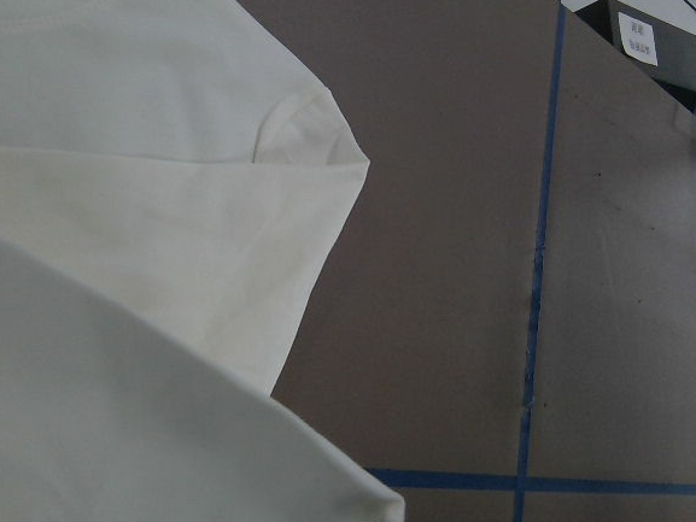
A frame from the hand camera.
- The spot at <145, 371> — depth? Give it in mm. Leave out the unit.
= 204
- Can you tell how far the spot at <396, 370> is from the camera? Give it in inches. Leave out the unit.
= 13.5
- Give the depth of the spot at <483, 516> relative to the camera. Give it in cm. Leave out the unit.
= 37.6
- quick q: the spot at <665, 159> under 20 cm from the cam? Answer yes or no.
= no
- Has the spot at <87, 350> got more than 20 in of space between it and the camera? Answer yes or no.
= no
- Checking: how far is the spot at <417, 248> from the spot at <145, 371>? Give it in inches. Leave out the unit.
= 8.1
